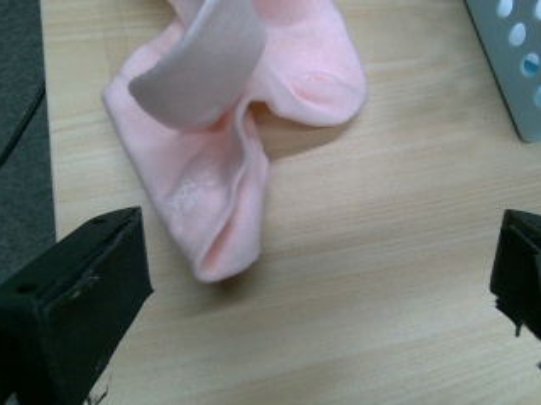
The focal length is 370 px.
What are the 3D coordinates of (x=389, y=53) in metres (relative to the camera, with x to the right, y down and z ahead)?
(0.058, -0.073, 0.175)

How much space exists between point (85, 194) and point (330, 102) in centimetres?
11.3

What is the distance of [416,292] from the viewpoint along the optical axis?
14.7cm

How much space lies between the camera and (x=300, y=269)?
0.147 meters

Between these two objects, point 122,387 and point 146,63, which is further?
point 146,63

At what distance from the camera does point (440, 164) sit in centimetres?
16.2

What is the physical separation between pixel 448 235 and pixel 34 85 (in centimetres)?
95.7

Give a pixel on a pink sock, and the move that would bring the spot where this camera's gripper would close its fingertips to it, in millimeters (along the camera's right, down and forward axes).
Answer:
[229,118], offset (-31, -39, 33)

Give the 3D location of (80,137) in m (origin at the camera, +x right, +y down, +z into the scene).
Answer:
(-0.080, -0.028, 0.157)

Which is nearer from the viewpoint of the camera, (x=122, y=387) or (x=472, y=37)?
(x=122, y=387)

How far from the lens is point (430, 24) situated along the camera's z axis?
0.180m

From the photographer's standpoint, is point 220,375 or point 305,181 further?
point 305,181

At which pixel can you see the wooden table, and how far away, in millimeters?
(399, 210), 156 millimeters

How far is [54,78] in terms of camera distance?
0.163 meters

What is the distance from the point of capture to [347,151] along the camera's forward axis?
0.529 feet

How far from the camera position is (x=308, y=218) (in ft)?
0.501

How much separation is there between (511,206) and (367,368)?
9.6 centimetres

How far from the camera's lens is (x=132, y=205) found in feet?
0.496

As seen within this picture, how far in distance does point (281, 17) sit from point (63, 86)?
105 millimetres
